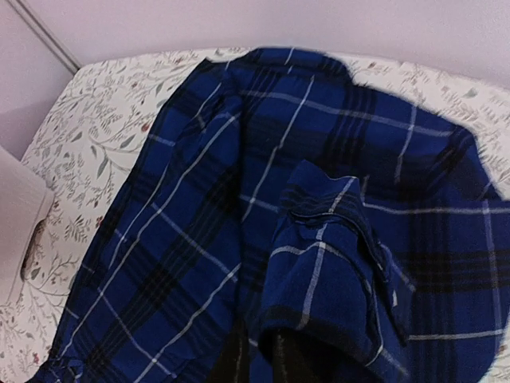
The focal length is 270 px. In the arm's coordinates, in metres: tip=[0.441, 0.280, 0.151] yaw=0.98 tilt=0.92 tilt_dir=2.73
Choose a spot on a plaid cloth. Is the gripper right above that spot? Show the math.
Plaid cloth: pixel (257, 201)
Going straight down, the gripper lands at: (297, 320)
Gap right in the image ~ -0.033 m
Gap up in the image ~ 0.115 m
Image right, in the arm's axes = (cos(yaw), sin(yaw)) = (cos(0.98), sin(0.98)) = (0.557, 0.830)
Image up, in the arm's axes = (-sin(yaw), cos(yaw)) = (-0.830, 0.557)
Move = gap right * image right + gap up * image up = -0.033 * (0.557, 0.830) + 0.115 * (-0.830, 0.557) = (-0.114, 0.037) m
New position = tip + move = (0.441, 0.280) + (-0.114, 0.037) = (0.327, 0.317) m
Distance to move = sqrt((-0.114)**2 + 0.037**2) = 0.120 m
Lined up (within 0.02 m)? 0.120 >= 0.02, so no
